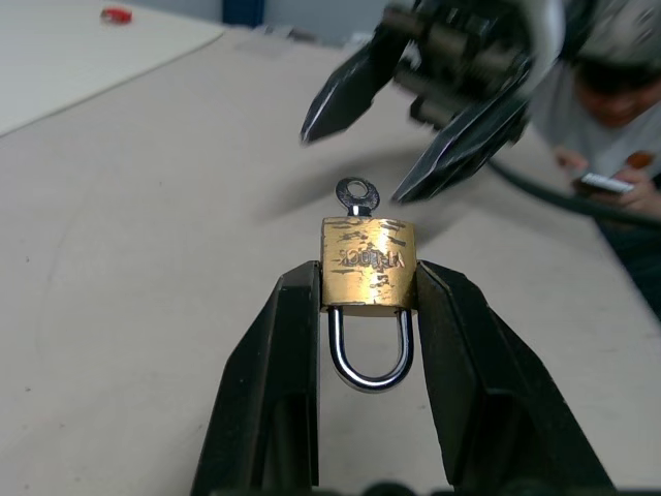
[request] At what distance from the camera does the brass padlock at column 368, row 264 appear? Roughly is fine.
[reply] About 10 centimetres
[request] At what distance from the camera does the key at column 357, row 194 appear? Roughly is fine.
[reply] About 12 centimetres
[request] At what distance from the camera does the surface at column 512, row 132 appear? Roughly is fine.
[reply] About 18 centimetres
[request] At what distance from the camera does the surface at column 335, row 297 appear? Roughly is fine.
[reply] About 10 centimetres
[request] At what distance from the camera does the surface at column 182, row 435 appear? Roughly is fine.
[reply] About 12 centimetres
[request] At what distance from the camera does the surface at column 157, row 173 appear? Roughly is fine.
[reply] About 23 centimetres
